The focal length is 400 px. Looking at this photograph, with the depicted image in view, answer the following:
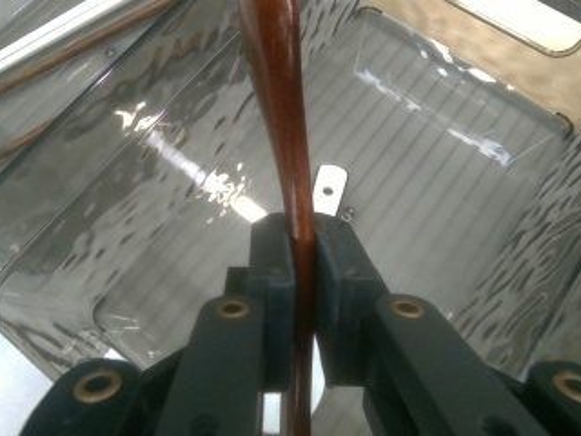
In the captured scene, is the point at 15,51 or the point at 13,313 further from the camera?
the point at 15,51

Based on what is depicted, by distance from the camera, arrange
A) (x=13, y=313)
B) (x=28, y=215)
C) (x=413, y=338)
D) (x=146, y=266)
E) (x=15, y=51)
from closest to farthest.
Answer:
(x=413, y=338), (x=13, y=313), (x=28, y=215), (x=146, y=266), (x=15, y=51)

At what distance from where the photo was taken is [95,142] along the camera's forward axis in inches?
6.27

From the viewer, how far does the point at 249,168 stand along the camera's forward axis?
0.224 meters

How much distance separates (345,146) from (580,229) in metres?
0.117

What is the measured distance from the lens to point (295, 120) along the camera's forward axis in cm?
8.1

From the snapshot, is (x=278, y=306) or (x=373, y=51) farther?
(x=373, y=51)

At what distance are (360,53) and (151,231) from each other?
0.549 feet

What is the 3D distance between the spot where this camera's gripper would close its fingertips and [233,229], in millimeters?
106

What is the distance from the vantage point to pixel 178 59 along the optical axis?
0.571ft

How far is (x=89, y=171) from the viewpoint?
162mm

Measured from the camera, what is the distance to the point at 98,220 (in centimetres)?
16.3

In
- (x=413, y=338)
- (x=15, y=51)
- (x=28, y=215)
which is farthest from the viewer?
(x=15, y=51)

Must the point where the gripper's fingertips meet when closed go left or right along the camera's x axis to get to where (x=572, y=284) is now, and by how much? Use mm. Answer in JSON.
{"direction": "right", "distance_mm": 93}

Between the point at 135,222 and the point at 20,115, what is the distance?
11.7 cm

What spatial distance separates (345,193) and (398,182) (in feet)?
0.100

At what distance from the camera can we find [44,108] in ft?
0.756

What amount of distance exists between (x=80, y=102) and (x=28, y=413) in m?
0.152

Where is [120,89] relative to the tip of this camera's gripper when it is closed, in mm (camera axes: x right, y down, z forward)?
(-71, -60, 46)

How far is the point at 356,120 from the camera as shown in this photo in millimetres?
236

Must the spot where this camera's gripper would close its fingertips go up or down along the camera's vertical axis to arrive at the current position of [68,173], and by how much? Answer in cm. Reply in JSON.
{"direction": "up", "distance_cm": 2.5}

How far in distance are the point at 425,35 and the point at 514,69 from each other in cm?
5.6

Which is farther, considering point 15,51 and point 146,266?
point 15,51

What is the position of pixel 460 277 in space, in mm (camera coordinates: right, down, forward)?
(87, 31, 211)

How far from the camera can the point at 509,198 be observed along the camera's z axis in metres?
0.225

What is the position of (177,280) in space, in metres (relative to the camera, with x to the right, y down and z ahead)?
(-0.060, 0.033, 0.204)

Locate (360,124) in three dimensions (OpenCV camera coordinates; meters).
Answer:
(0.041, -0.055, 0.235)
